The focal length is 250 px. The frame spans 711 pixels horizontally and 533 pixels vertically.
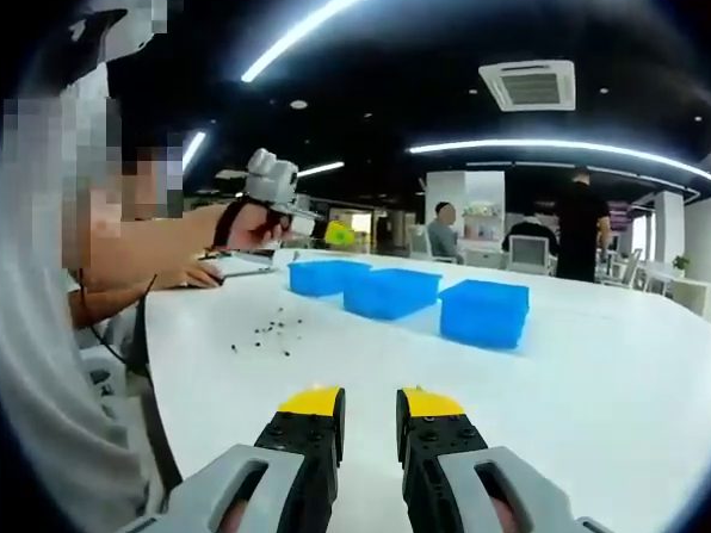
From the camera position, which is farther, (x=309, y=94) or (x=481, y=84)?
(x=309, y=94)

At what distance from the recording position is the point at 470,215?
375.6 cm

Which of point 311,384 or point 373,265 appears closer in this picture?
point 311,384

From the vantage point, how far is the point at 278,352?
0.828 ft

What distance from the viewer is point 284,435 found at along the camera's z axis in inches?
2.53

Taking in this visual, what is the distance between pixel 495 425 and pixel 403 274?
0.40 metres

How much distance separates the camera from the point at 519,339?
0.28 m

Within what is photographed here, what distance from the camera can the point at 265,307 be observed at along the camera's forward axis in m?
0.41

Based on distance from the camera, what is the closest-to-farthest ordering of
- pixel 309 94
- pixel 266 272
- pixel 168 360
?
1. pixel 168 360
2. pixel 266 272
3. pixel 309 94

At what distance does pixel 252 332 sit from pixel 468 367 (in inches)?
10.27

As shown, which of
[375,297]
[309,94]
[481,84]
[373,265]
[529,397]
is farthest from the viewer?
[309,94]

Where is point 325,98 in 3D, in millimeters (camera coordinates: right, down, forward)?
(-421, -2154, 2693)

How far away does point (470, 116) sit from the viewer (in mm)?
2598

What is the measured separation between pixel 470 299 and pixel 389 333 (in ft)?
0.37

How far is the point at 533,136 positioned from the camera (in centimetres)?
257.0

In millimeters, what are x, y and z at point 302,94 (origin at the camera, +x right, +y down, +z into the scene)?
(-704, -2171, 2601)

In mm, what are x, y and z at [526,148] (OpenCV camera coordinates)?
(2862, -2038, 3196)

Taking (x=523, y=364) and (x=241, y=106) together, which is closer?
(x=523, y=364)

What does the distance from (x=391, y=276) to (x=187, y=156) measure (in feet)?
17.91

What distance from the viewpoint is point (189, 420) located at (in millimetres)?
126

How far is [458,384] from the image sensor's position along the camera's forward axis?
0.632ft

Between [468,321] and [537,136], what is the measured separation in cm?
382.6

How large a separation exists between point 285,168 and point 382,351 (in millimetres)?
282
